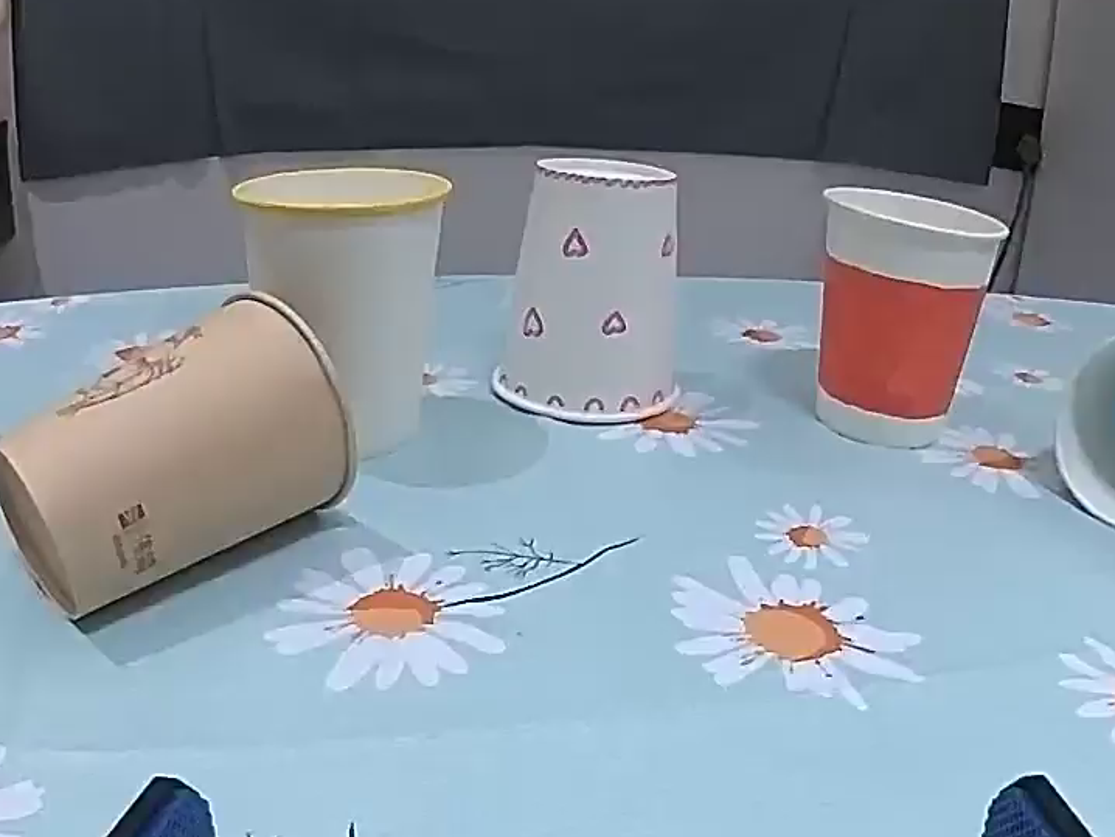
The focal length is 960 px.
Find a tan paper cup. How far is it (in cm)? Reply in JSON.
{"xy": [170, 479], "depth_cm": 22.1}
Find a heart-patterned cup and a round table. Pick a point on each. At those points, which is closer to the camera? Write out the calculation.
Heart-patterned cup: pixel (592, 308), depth ≈ 34.3 cm
Round table: pixel (597, 781), depth ≈ 19.6 cm
Depths: 19.6 < 34.3
Closer: round table
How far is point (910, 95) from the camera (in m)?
1.04
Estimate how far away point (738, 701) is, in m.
0.22
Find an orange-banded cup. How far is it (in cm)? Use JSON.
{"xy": [899, 316], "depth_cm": 33.1}
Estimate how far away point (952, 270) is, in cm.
31.7
